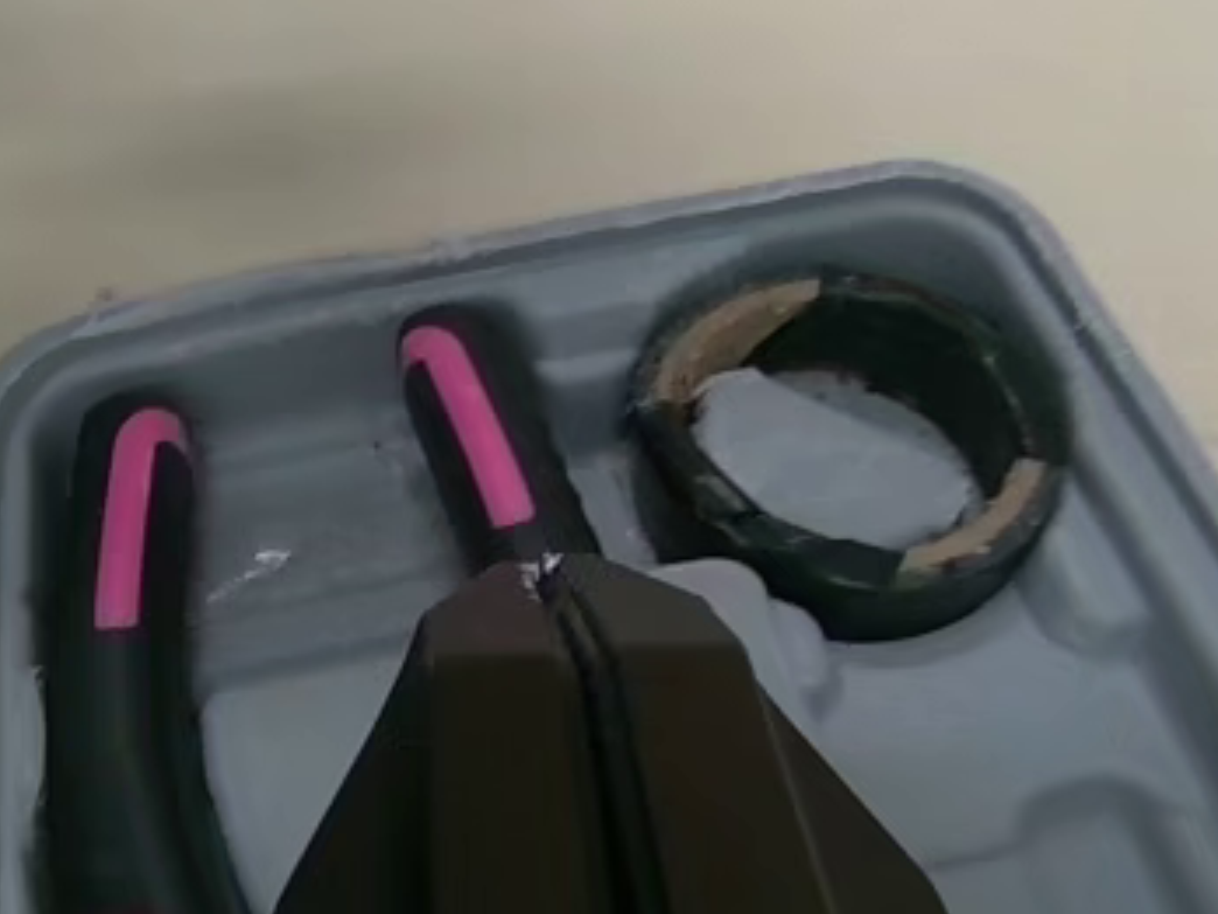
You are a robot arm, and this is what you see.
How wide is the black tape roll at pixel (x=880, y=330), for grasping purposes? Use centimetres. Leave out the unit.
4.5
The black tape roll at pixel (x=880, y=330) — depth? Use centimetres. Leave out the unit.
15.7
